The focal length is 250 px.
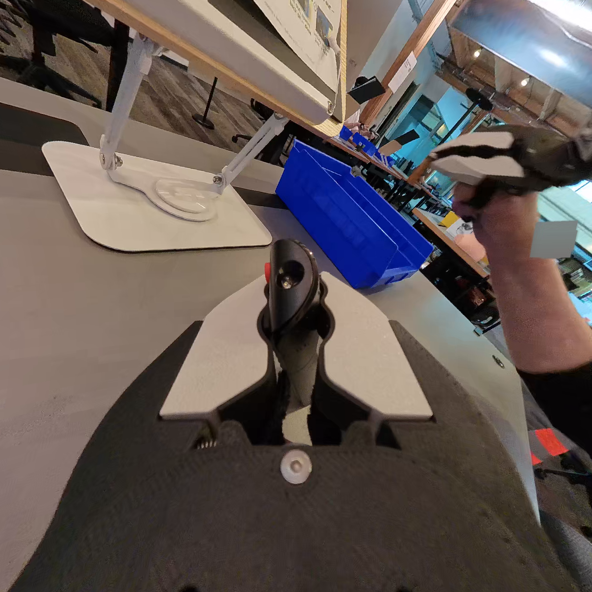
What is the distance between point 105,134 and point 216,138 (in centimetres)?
295.4

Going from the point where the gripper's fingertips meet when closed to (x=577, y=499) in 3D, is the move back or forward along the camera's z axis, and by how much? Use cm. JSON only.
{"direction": "forward", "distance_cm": 174.8}

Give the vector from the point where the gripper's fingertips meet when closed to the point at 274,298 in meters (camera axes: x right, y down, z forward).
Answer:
(-0.008, 0.011, -0.055)

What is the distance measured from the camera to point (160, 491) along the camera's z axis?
0.046 m

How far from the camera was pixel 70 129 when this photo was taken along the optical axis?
293mm

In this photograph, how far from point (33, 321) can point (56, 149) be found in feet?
0.689

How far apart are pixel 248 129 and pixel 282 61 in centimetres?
404.7

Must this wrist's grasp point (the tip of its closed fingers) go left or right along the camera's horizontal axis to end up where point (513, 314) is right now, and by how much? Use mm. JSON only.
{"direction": "right", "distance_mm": 321}

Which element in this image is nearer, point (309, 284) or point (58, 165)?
point (309, 284)

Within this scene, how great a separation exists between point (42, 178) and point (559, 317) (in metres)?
0.619

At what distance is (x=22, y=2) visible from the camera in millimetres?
1036

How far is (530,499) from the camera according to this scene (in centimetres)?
31.0

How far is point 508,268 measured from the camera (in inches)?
14.09

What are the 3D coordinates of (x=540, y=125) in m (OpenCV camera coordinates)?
(4.852, -3.391, 4.926)

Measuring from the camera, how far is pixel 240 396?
6.6 cm

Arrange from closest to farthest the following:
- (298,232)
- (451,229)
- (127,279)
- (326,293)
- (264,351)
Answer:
(264,351)
(326,293)
(127,279)
(298,232)
(451,229)

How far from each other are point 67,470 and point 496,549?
176mm

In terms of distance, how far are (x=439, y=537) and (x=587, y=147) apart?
0.409 m

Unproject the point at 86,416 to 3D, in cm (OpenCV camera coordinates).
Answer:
(-11.9, 6.8, 14.1)

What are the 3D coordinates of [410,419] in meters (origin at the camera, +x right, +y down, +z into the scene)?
(0.028, 0.031, 0.061)

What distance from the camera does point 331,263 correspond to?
1.448 feet

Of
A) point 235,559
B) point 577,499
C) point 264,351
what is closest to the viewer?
point 235,559

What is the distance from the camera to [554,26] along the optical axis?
2.772m

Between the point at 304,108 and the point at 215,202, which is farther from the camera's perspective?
the point at 215,202

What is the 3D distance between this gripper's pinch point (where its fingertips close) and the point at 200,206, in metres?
0.237

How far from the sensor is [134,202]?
26.7cm

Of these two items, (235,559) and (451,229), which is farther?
(451,229)
